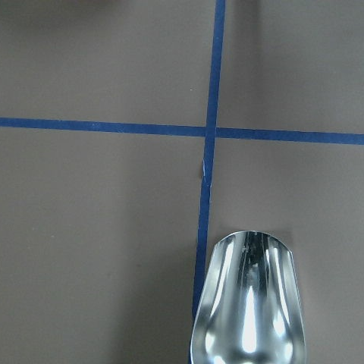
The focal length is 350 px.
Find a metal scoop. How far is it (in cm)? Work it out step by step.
Location: (249, 303)
Edges: (200, 297), (299, 297)
Apparent span = 299 - 200 = 99 px
Physical span ~ 8.9 cm
Depth = focal length * physical span / apparent span = 350 * 8.9 / 99 = 31.5 cm
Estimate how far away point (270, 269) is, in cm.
31.8
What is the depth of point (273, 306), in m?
0.311
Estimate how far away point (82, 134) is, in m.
0.366
